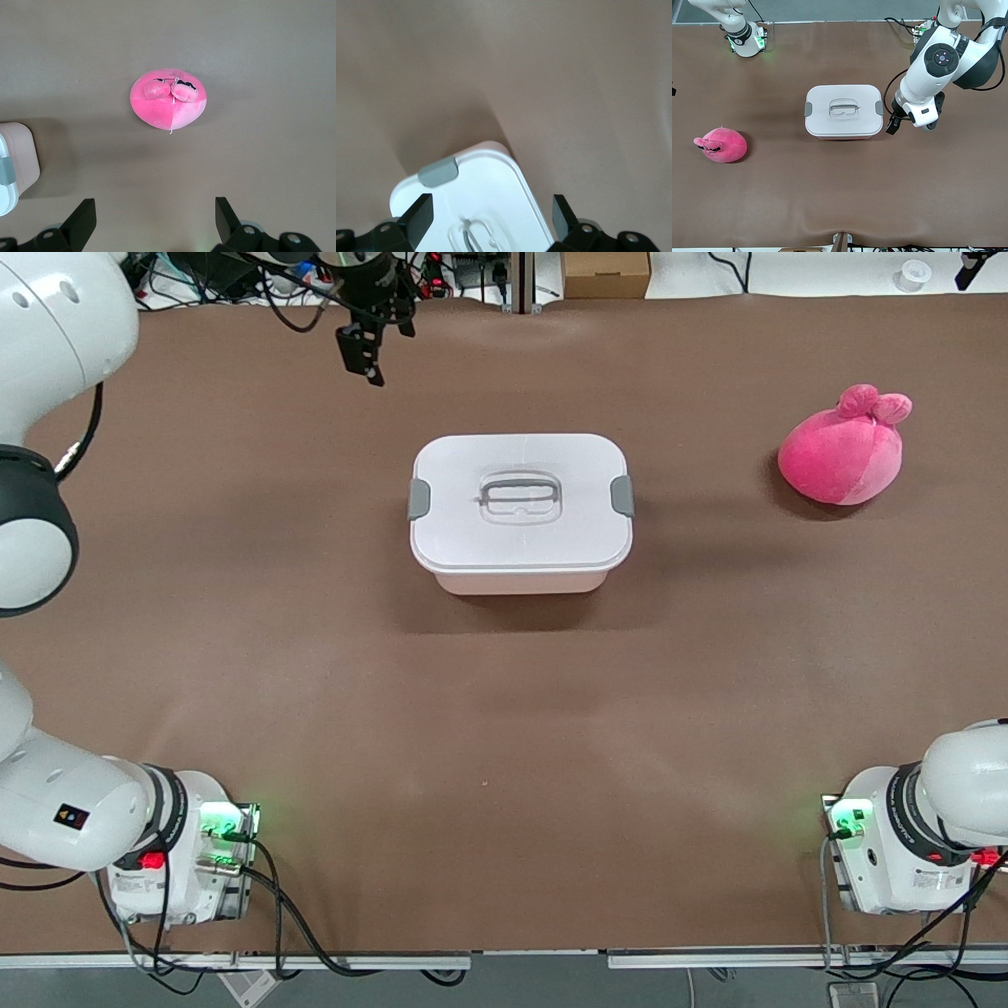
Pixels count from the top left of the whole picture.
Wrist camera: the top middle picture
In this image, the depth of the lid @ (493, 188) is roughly 323 millimetres.
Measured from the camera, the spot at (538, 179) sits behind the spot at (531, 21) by 79 millimetres.
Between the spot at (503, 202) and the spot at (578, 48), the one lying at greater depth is the spot at (578, 48).
